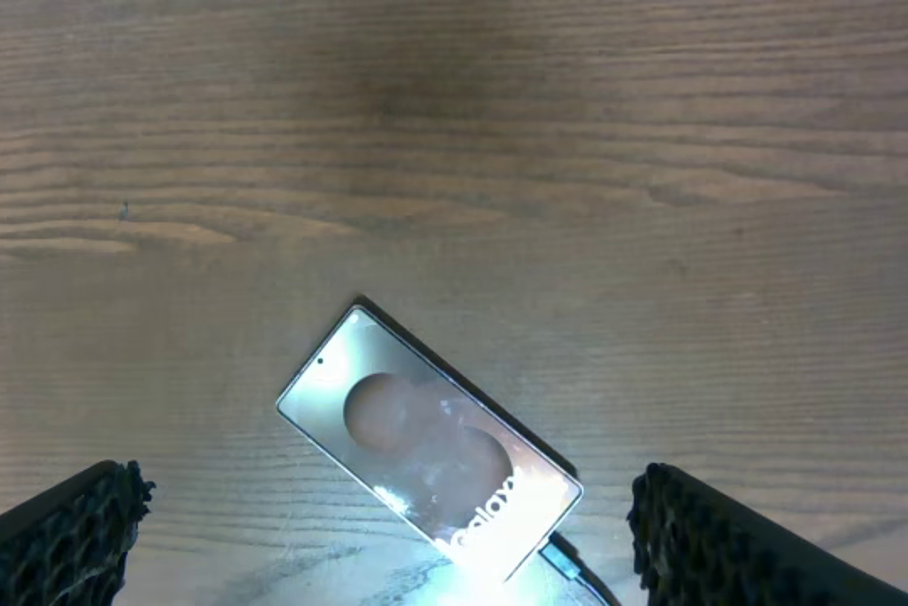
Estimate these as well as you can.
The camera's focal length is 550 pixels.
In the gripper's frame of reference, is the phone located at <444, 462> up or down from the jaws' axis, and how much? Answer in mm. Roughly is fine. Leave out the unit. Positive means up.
-139
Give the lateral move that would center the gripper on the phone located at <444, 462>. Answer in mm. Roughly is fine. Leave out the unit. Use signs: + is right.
32
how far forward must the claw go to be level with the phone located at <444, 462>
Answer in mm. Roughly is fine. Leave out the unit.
162
